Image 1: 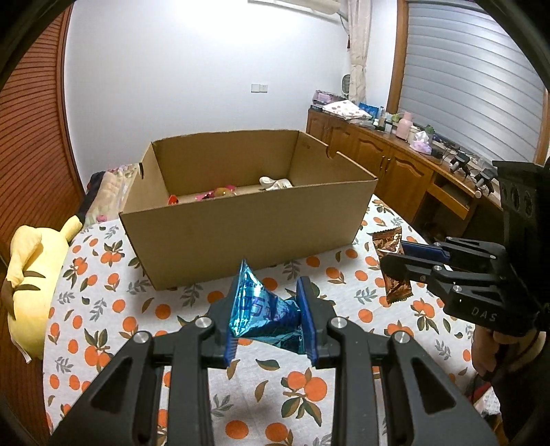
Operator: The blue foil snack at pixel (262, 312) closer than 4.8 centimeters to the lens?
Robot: nope
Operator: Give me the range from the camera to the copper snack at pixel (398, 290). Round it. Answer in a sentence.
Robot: The copper snack at pixel (398, 290) appears at a camera distance of 15 centimeters.
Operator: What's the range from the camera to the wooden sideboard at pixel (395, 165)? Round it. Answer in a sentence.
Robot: The depth of the wooden sideboard at pixel (395, 165) is 126 centimeters.
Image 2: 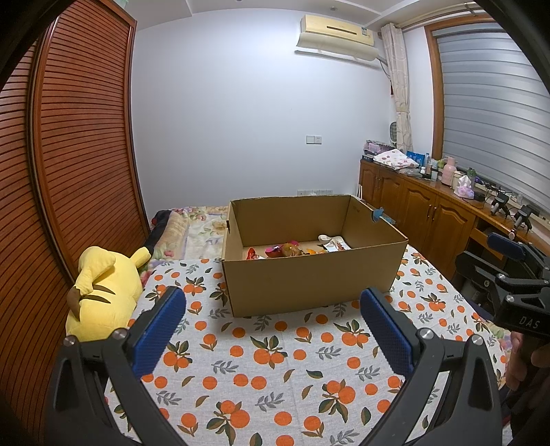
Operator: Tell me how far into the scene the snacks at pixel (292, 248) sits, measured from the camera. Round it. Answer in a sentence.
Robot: Measured from the camera, the snacks at pixel (292, 248) are 45 centimeters away.
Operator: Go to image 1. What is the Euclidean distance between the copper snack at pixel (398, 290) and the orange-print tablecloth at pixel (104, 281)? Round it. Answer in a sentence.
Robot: The distance separating the copper snack at pixel (398, 290) and the orange-print tablecloth at pixel (104, 281) is roughly 35 centimeters.
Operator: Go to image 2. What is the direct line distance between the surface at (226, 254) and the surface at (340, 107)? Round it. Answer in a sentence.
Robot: Measured point to point, the surface at (226, 254) and the surface at (340, 107) are 222 centimeters apart.
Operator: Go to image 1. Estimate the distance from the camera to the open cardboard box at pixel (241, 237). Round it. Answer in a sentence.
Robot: The camera's distance to the open cardboard box at pixel (241, 237) comes out to 22 centimeters.
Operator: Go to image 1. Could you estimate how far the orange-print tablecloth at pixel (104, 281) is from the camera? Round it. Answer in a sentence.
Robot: The depth of the orange-print tablecloth at pixel (104, 281) is 22 centimeters.
